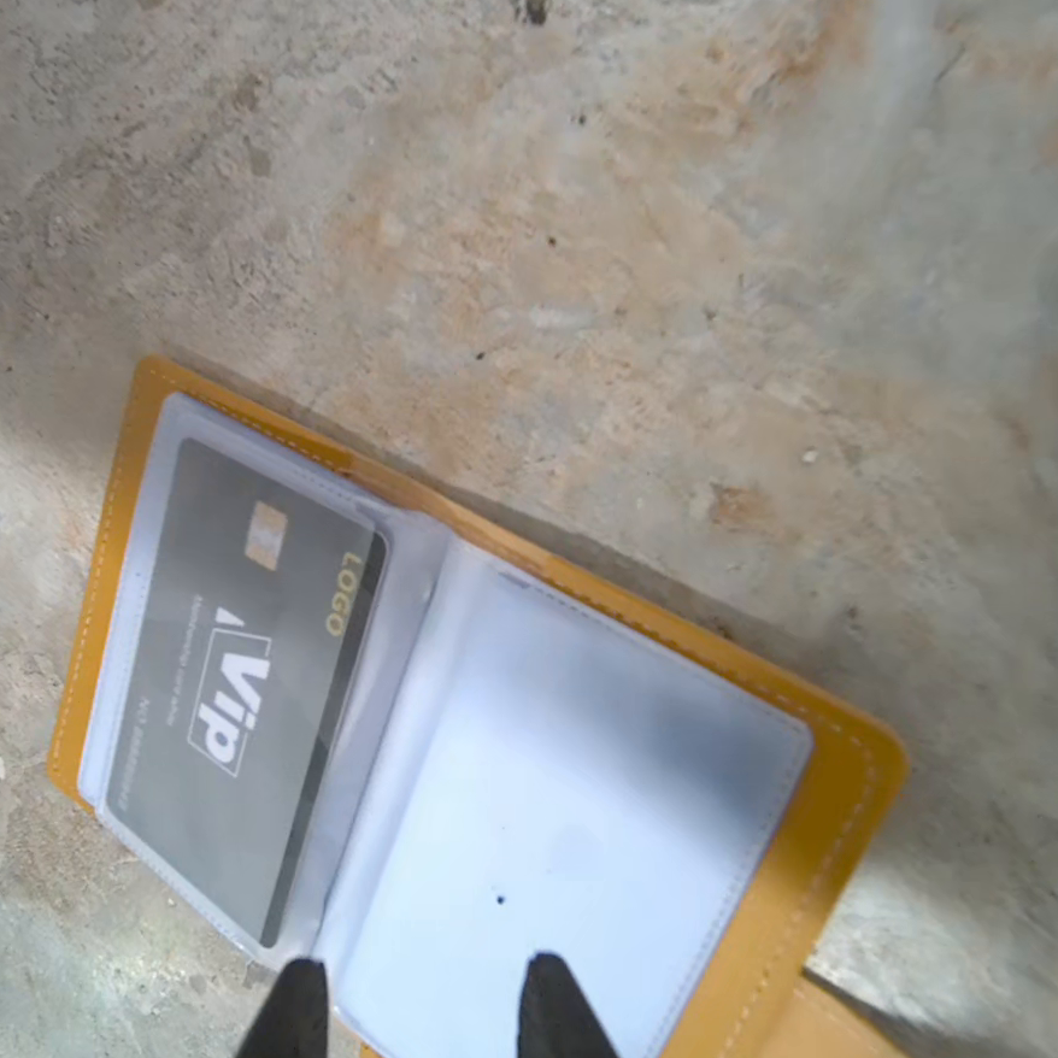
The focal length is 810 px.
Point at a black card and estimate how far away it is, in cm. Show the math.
Pixel: (269, 568)
Edge pixels: (178, 870), (287, 486)
Size in pixels = √((287 - 178)² + (870 - 486)²) = 399 px
Real size ≈ 9.1 cm
Depth = focal length · real size / size in pixels = 810 · 9.1 / 399 = 18.5 cm
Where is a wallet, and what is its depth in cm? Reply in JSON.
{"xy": [421, 753], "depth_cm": 15.8}
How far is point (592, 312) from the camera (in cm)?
13.8
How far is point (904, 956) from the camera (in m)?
0.123
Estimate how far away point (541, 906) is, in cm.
14.8
